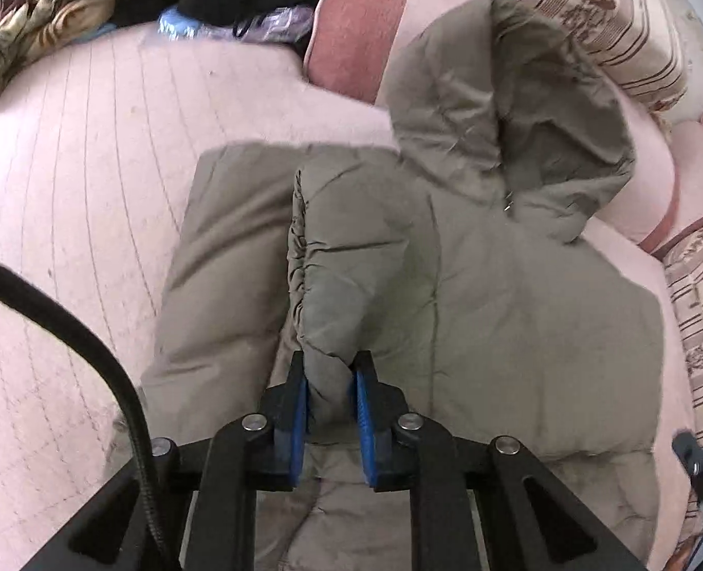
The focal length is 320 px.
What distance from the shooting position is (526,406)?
0.486ft

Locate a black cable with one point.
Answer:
[78,326]

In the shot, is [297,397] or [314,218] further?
[314,218]

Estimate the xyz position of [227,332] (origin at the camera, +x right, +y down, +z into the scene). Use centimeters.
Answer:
(-5.0, 1.9, 12.0)

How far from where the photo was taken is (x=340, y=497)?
12.6cm

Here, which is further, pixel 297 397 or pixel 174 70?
pixel 174 70

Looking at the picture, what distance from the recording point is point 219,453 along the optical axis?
2.44 inches

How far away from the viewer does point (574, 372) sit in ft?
0.534

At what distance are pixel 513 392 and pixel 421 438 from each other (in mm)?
108

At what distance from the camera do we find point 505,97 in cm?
22.1

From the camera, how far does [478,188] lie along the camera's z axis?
244mm

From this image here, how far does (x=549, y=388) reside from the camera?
155mm

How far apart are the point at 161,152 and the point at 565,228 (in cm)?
38.7

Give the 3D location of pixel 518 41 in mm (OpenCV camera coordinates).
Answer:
(136, -189, 167)

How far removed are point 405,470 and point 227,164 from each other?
0.163 m

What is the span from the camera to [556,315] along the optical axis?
0.582ft

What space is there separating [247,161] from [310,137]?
0.465ft

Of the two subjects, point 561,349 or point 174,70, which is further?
point 174,70
